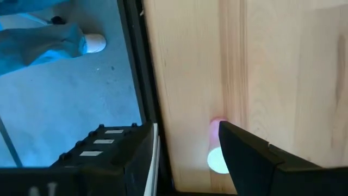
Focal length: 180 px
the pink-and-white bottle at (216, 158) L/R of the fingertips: Right
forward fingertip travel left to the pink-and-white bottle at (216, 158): 1 in
